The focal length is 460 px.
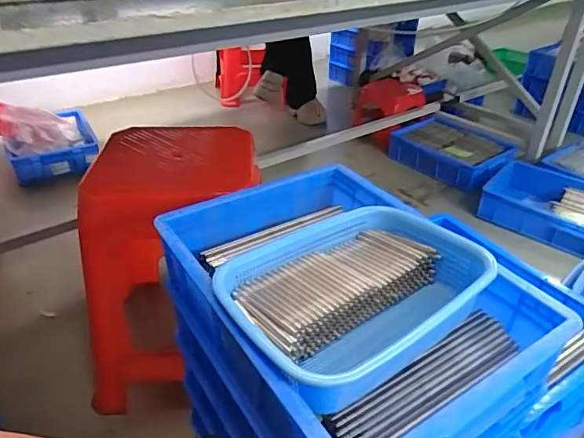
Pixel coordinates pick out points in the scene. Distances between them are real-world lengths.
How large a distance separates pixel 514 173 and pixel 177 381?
134.6cm

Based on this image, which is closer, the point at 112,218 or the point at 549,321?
the point at 549,321

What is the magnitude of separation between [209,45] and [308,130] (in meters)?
1.52

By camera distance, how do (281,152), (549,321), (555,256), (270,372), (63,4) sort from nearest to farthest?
1. (270,372)
2. (549,321)
3. (63,4)
4. (555,256)
5. (281,152)

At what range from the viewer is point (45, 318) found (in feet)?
3.61

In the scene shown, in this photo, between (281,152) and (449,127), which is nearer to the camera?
(281,152)

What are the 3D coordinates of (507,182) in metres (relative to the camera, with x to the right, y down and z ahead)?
(0.743, -0.126, 1.601)

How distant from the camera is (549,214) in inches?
55.81

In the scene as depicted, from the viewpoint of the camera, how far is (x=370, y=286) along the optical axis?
21.15 inches

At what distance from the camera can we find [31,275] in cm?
119.2

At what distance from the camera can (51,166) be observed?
5.172 feet

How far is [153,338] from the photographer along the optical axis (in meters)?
1.19

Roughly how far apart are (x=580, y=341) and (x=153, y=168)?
29.61 inches

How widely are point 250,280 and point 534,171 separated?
1462mm

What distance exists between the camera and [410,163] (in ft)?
5.97

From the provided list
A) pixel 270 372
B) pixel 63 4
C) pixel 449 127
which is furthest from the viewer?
pixel 449 127

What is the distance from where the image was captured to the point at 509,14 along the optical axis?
1.67 meters

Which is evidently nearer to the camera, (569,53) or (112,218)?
(112,218)

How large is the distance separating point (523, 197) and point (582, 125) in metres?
0.82

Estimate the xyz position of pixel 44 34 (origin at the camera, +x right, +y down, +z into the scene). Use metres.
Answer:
(-0.242, -0.180, 0.454)

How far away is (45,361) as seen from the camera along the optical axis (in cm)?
105.6

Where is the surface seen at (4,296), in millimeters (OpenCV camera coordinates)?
(-735, 198, 1187)

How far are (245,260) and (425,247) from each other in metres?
0.22
